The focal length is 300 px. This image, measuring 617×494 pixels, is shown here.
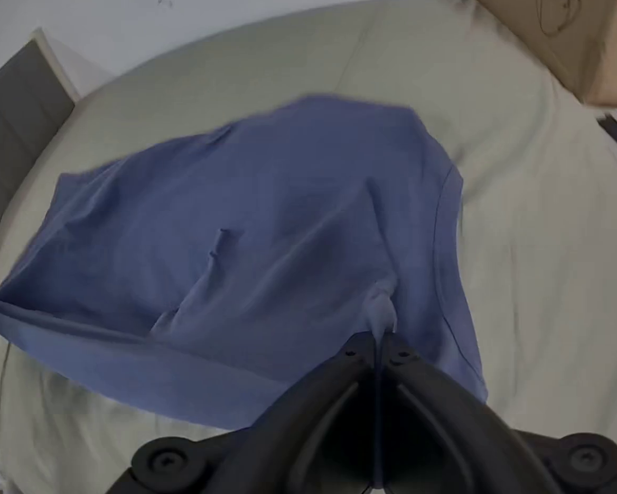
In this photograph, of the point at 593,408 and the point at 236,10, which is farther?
the point at 236,10

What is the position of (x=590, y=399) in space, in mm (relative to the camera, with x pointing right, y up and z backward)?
(203, -129, -140)

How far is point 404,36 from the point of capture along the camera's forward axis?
46.4 centimetres

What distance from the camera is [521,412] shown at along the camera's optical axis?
0.526ft

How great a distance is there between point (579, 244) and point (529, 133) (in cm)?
15.7

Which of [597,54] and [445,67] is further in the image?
[445,67]

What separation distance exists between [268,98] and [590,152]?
0.471 metres

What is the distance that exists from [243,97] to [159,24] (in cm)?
67.7

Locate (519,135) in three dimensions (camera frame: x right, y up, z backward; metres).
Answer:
(0.244, 0.130, -0.275)

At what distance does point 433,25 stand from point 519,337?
2.031 ft

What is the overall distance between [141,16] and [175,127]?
0.678 m

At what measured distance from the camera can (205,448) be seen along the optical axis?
63 millimetres

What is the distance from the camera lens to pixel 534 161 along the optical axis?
25.3 centimetres

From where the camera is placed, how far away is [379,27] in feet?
1.678

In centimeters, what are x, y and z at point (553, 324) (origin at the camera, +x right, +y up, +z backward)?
(18.9, -6.9, -18.0)

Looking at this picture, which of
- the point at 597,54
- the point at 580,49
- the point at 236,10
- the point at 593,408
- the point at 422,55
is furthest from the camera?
the point at 236,10

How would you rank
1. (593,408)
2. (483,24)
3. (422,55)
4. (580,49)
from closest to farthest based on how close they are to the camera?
(593,408) < (580,49) < (422,55) < (483,24)

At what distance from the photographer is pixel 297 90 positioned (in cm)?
42.9

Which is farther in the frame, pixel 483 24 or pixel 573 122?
pixel 483 24

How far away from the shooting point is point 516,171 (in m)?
0.254

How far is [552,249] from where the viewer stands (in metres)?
0.207

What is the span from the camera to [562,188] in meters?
0.229
